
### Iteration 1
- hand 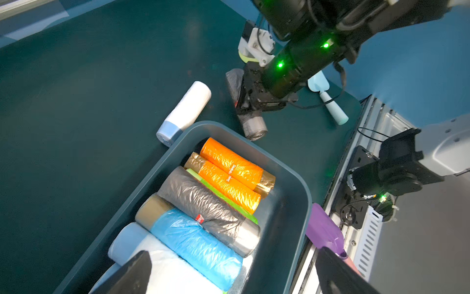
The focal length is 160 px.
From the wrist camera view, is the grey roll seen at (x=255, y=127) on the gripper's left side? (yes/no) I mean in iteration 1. no

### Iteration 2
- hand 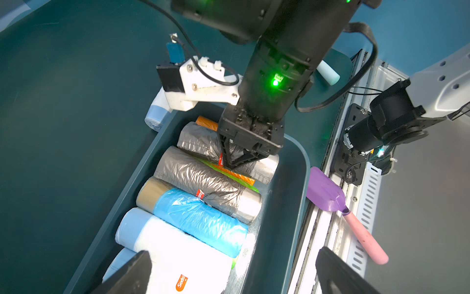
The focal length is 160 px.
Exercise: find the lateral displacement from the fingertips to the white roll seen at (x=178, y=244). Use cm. 6.7 left
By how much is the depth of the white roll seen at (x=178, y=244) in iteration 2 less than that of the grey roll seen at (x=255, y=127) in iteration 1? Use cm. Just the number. 12.4
